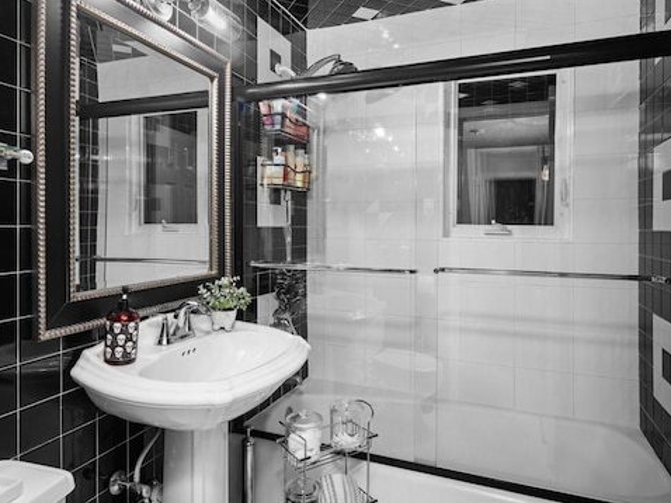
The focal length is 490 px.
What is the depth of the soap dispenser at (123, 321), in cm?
129.8
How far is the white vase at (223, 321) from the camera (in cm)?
171.9
